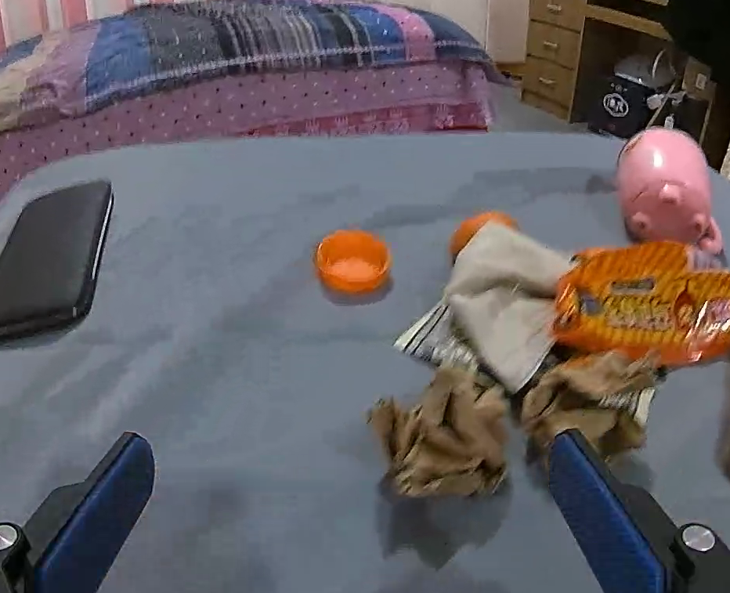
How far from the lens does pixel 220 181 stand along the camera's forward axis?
35.6cm

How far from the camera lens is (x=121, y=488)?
0.088m

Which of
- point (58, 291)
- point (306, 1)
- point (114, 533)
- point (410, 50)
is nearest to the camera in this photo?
point (114, 533)

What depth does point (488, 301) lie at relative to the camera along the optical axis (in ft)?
0.732

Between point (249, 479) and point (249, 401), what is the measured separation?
4.0 centimetres

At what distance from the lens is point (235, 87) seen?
97.5 centimetres

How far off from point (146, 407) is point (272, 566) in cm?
9.4

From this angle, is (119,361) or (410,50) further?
(410,50)

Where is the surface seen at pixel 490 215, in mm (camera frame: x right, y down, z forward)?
(76, -49, 282)

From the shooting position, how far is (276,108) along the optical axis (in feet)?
3.430

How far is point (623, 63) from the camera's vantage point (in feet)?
6.351

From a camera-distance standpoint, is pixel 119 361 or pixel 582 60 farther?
pixel 582 60

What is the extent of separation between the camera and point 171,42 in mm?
942

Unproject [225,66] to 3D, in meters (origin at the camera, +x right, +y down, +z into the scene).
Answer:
(-0.299, -0.502, 0.943)

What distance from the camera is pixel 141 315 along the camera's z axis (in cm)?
24.3

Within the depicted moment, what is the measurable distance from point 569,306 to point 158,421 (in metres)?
0.184

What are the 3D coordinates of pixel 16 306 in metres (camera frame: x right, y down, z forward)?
(-0.201, 0.005, 0.228)

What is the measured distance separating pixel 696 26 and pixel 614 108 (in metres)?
0.727

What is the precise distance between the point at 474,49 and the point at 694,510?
4.119 ft

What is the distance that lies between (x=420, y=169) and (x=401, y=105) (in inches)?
35.58

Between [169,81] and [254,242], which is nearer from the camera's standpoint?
[254,242]

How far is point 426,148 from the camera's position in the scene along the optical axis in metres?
0.391

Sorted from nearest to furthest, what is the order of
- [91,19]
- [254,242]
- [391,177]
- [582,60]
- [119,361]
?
[119,361] < [254,242] < [391,177] < [582,60] < [91,19]
